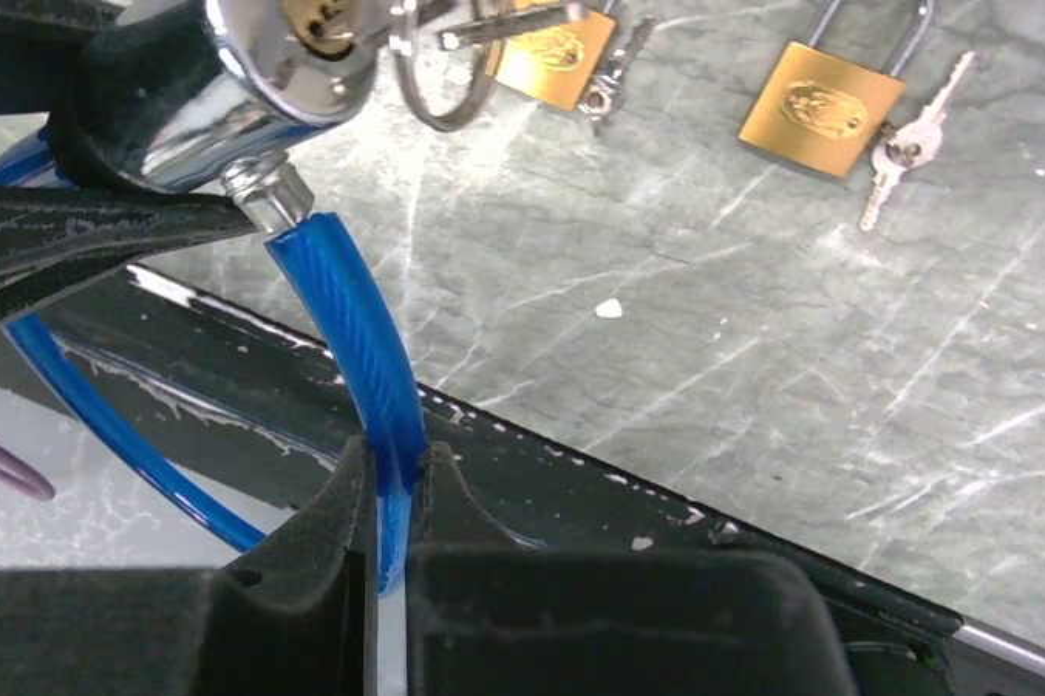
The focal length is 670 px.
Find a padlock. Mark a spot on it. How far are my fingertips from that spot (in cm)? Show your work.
Where the fingertips would meet: at (409, 452), depth ≈ 14.9 cm
Padlock: at (826, 101), depth ≈ 20.4 cm
Forward = object depth − fingertip depth = 20.4 − 14.9 = 5.5 cm
Right of the fingertips ≈ 12.6 cm
Down from the fingertips ≈ -10.0 cm
Total distance = √(forward² + right² + down²) = √(5.5² + 12.6² + (-10.0)²) = 17.0 cm
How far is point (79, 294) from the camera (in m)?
0.34
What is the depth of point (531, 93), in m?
0.22
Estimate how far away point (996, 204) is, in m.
0.22
